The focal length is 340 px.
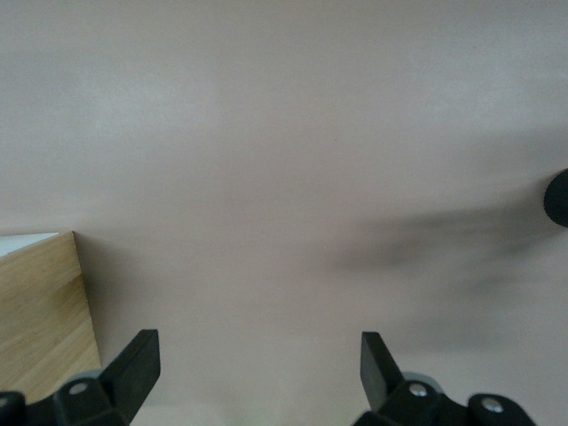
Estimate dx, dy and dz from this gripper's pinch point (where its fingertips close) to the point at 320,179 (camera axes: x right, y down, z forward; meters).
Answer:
(0.063, -0.113, 0.360)

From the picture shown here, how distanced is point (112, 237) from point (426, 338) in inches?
21.54

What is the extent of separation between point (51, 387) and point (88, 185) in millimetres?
298

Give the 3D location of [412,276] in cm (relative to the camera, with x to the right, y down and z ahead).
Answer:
(20.3, 10.0, 55.4)

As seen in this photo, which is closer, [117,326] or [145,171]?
[145,171]

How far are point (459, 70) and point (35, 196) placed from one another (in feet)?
2.202

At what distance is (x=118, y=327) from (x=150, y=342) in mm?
509

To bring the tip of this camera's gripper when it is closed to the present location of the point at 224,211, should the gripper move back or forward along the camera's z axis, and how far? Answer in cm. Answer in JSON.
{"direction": "forward", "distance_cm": 37.5}

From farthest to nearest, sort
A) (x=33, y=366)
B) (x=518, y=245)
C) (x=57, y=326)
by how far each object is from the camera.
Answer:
(x=518, y=245), (x=57, y=326), (x=33, y=366)

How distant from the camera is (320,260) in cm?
55.2

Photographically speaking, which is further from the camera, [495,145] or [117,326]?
[117,326]

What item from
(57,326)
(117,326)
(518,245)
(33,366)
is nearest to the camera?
(33,366)

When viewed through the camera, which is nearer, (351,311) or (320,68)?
(320,68)

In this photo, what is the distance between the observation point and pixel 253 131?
1.676 ft

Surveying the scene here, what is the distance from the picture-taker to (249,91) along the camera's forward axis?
1.636ft

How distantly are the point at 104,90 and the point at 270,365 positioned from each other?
51.7 centimetres

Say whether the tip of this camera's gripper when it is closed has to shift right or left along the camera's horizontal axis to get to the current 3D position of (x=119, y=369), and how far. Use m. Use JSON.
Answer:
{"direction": "left", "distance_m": 0.051}

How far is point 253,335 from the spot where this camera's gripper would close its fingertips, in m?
0.448

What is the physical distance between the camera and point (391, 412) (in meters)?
0.096

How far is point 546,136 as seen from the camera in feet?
1.648

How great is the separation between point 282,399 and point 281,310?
0.584 ft

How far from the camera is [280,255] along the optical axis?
552 mm

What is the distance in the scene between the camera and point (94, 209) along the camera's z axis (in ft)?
1.783

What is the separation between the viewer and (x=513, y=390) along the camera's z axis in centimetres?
59.5

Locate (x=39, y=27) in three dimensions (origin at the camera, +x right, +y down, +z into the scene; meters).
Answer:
(-0.353, -0.268, 0.487)

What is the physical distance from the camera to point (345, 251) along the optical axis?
1.796 feet

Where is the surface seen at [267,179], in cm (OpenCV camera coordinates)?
(-2.9, -5.3, 52.6)
